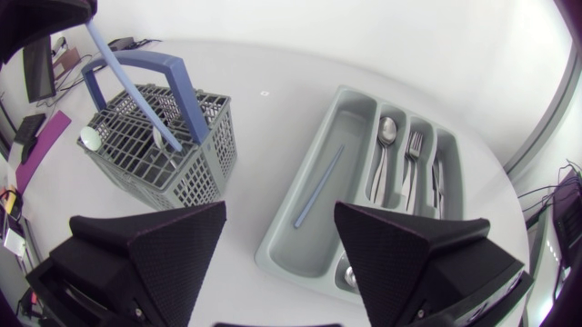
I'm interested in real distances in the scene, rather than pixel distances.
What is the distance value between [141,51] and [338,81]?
1.561ft

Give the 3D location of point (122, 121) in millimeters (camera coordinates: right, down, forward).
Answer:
(-218, -43, 217)

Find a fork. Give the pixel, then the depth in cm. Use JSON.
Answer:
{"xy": [414, 149], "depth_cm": 35.4}

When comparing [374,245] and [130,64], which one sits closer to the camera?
[374,245]

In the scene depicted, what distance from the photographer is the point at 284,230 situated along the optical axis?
26.2cm

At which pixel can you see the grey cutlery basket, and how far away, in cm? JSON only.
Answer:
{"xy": [145, 155], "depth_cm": 18.6}

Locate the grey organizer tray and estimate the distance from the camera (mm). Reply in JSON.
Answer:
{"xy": [329, 143], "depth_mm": 365}

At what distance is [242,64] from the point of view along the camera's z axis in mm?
556

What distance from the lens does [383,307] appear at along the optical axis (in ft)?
0.179

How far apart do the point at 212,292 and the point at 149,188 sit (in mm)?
151

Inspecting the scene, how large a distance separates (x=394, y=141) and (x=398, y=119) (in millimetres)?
46

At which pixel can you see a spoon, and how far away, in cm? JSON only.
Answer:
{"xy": [386, 136], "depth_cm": 36.2}

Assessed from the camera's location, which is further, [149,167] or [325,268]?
[325,268]

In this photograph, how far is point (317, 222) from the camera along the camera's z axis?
0.272 m

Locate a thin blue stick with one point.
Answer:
(132,86)

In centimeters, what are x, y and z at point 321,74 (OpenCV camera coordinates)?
(10.6, -21.4, 53.0)

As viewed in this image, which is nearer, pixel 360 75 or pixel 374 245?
pixel 374 245

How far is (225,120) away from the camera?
25.7 cm

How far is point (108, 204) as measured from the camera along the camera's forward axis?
260mm

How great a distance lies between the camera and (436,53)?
43.7 centimetres

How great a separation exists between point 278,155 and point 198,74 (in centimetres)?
36.7

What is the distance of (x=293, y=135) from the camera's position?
0.377 m
